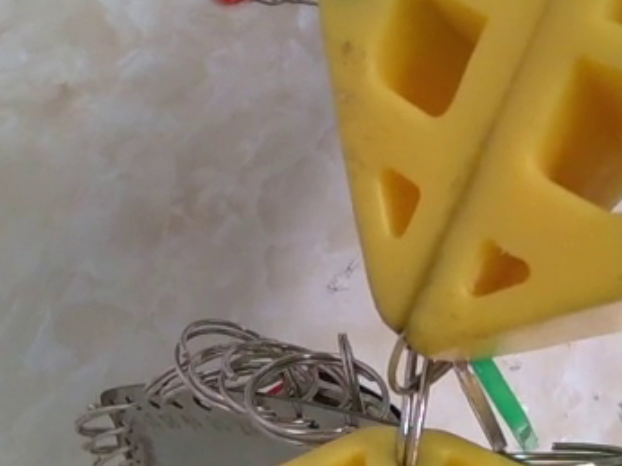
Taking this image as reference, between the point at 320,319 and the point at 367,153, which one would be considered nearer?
the point at 367,153

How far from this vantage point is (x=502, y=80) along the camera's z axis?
59 mm

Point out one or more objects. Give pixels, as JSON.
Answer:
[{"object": "green key", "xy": [497, 403]}, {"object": "keyring", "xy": [252, 380]}]

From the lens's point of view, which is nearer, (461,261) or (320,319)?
(461,261)

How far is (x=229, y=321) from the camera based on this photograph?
256mm

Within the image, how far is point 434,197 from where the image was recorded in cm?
6.5

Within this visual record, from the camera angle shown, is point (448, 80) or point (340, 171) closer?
point (448, 80)

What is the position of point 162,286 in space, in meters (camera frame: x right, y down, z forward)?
(-0.053, 0.019, 0.264)

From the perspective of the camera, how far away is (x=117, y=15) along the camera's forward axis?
0.354m

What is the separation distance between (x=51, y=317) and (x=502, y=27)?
0.755 ft

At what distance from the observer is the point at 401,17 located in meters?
0.068

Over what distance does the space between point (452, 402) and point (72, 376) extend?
12.6cm

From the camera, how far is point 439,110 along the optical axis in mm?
76

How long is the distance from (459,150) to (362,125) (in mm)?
12

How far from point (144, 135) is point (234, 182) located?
0.153 feet

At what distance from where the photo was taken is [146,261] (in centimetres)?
27.1

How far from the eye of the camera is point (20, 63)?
334 mm

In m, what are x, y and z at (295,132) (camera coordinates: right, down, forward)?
(-0.006, -0.044, 0.308)
